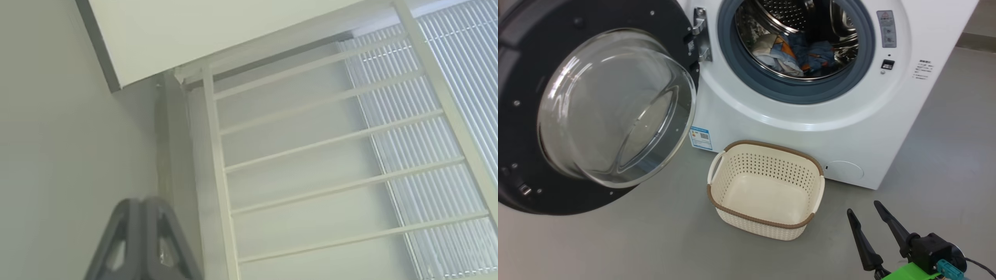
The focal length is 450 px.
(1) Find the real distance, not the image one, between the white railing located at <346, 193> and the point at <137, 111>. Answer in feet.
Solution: Approximately 2.3 ft
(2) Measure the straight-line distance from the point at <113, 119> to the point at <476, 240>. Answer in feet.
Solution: Approximately 3.3 ft
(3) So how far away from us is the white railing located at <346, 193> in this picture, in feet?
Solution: Approximately 4.3 ft
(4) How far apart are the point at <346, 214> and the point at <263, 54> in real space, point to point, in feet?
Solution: Approximately 1.9 ft
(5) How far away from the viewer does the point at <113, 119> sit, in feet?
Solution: Approximately 4.3 ft
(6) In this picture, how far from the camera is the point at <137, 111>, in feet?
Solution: Approximately 4.9 ft
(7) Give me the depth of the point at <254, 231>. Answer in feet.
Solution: Approximately 4.3 ft
